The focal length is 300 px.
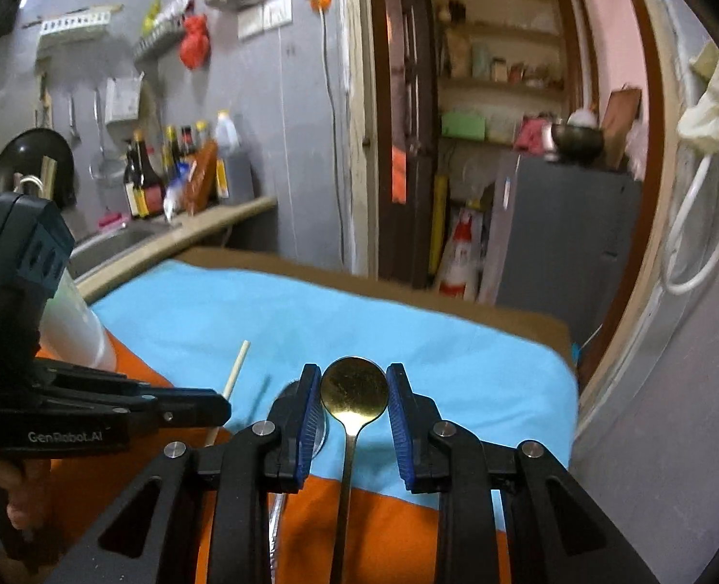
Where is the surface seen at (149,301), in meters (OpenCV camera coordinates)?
(-0.241, 0.011, 0.279)

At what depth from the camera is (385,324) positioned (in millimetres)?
232

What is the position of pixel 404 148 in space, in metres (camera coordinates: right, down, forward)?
(0.222, -0.690, 1.296)

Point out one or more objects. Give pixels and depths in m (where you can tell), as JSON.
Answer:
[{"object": "gold spoon", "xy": [355, 388], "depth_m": 0.117}, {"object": "silver spoon", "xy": [321, 431]}, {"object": "grey cabinet", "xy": [560, 234], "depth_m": 0.781}, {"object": "chopstick", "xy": [237, 366], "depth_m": 0.201}]

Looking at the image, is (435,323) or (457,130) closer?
(435,323)

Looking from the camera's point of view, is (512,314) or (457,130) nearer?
(512,314)

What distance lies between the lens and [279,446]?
0.075m

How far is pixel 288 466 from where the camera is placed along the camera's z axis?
0.221 feet

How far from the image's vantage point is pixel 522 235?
0.837 m

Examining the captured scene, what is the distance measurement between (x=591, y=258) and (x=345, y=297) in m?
0.951

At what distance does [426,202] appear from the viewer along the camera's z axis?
4.581ft

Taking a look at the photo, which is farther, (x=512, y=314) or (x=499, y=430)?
(x=512, y=314)

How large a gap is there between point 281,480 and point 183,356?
20.5cm

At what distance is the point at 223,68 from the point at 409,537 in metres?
0.968

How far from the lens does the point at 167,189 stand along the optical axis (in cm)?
64.2

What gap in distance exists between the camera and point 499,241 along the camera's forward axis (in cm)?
103.1

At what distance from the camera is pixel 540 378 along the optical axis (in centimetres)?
18.1

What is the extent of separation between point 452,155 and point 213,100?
139.8cm
